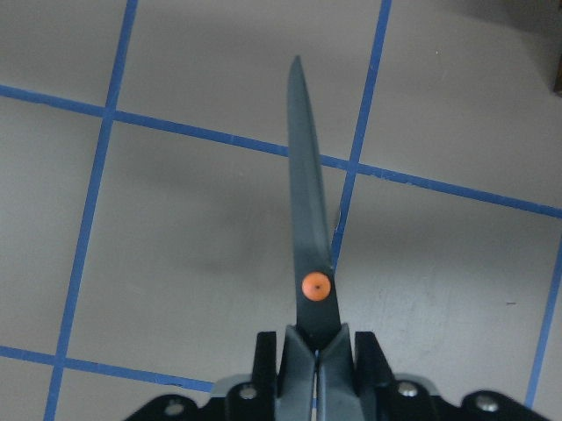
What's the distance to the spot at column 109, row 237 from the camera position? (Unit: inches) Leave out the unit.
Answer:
15.3
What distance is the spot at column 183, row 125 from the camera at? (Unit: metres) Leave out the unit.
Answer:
0.390
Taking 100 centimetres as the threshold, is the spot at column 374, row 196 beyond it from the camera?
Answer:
no
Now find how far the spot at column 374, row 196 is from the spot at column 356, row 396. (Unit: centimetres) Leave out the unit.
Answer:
29.1
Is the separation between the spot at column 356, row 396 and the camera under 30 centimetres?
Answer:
yes
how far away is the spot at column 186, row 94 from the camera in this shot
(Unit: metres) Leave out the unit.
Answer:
0.390
